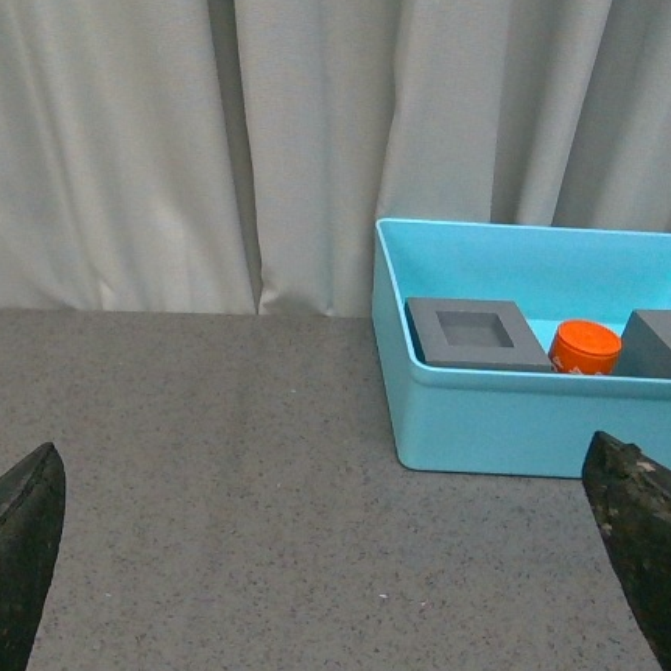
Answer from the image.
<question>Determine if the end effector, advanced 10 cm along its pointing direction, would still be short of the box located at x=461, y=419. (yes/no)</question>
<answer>Yes.</answer>
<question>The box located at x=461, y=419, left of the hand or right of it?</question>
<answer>Right, that's it.</answer>
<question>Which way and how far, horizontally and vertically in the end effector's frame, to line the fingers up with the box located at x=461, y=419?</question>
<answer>The gripper should go 13.0 cm right and 19.0 cm down.</answer>
